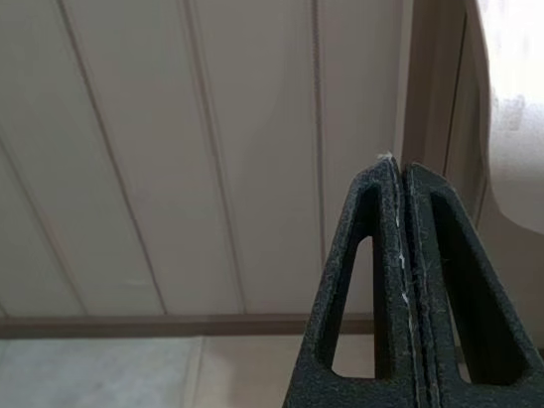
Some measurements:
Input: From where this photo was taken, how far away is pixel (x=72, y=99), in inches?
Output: 30.3 inches
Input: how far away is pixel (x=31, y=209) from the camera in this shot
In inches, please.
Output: 36.9 inches
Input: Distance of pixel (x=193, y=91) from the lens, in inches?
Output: 29.6 inches
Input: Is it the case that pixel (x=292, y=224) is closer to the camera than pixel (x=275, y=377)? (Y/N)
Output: Y
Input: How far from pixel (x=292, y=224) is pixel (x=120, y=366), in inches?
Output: 18.0 inches
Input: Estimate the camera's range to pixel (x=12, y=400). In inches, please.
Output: 45.3 inches
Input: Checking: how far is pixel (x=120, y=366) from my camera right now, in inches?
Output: 45.9 inches
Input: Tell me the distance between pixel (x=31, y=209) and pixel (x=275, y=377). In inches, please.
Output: 18.8 inches
